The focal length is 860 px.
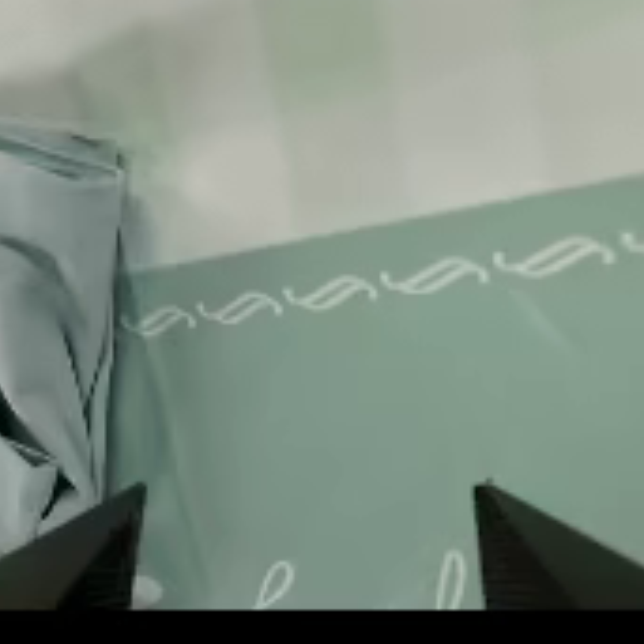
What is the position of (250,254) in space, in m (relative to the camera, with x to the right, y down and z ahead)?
(-0.024, -0.023, 0.292)

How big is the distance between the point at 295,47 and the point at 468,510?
15.5 centimetres

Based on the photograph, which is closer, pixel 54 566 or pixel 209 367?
pixel 54 566

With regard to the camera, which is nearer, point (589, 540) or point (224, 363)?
point (589, 540)

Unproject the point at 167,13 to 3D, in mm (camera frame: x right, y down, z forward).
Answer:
(-51, -102, 287)

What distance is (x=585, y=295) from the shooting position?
0.24 meters

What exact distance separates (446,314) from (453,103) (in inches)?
2.45

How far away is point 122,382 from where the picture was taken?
0.33 m

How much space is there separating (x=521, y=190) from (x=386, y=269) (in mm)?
48

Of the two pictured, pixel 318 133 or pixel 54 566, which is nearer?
pixel 54 566

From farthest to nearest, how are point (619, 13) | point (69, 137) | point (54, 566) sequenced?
point (69, 137)
point (619, 13)
point (54, 566)

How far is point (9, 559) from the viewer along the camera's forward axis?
148 mm

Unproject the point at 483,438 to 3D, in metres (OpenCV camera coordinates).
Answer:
(0.050, 0.036, 0.267)

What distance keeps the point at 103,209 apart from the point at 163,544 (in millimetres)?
133

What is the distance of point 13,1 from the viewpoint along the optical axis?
313 mm

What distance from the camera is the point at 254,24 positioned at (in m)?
0.27

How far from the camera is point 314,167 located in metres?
0.27

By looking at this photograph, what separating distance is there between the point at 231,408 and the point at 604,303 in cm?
13.5

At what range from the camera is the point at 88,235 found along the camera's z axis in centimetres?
31.7

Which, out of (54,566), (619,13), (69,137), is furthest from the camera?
(69,137)

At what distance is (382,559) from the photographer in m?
0.29

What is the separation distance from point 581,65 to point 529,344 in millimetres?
78

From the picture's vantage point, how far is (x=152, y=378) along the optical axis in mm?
324
